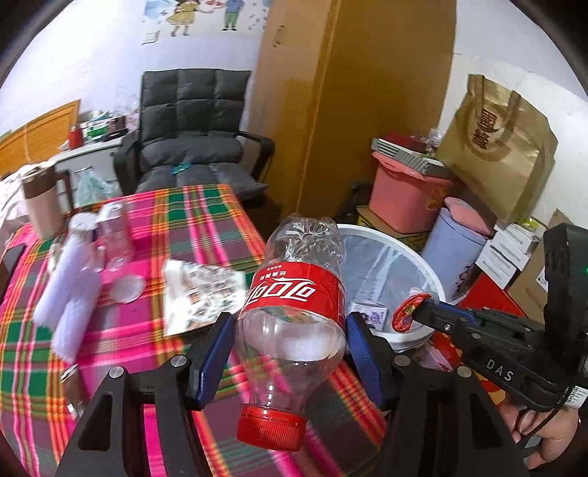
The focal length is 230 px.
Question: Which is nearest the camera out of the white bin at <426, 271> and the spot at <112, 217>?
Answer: The spot at <112, 217>.

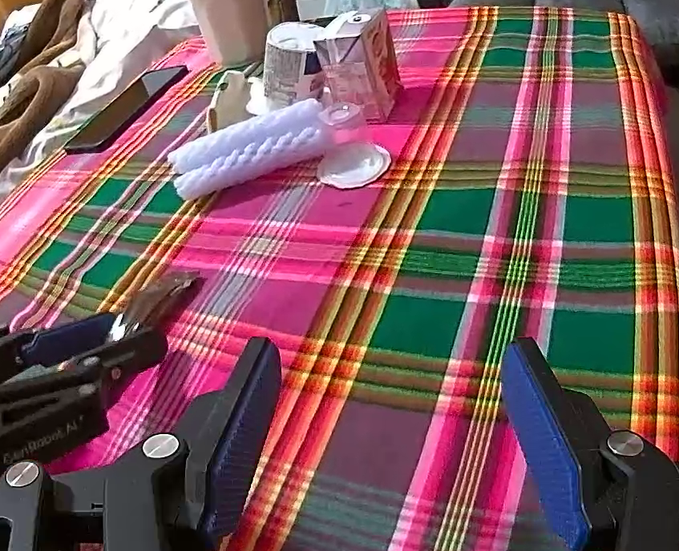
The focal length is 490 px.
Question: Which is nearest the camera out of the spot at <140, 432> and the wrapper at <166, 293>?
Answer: The spot at <140, 432>.

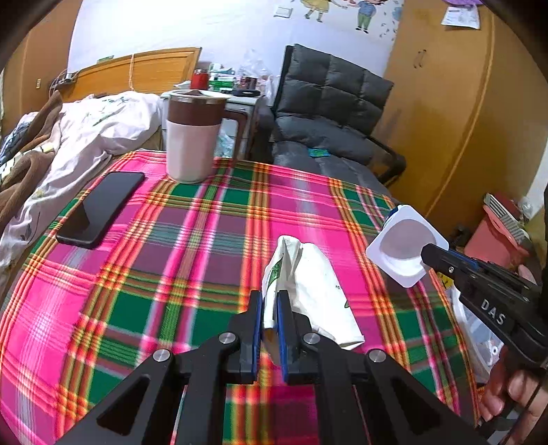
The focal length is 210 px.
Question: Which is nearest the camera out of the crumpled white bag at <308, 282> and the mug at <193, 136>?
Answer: The crumpled white bag.

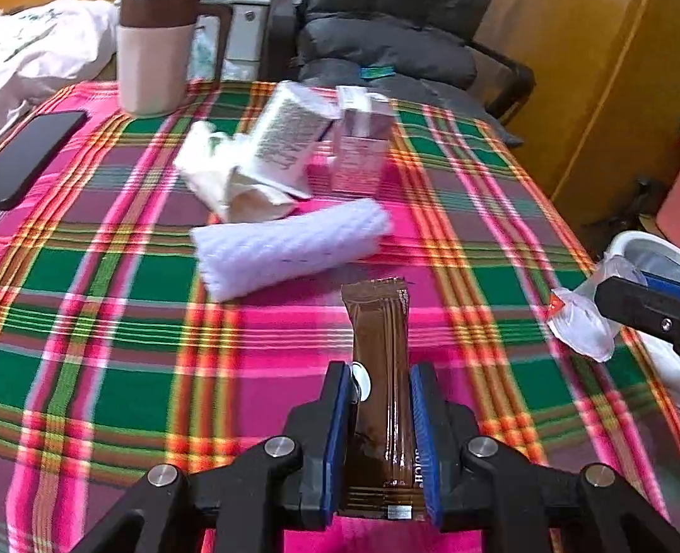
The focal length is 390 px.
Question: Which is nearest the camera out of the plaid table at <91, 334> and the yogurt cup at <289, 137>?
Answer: The plaid table.

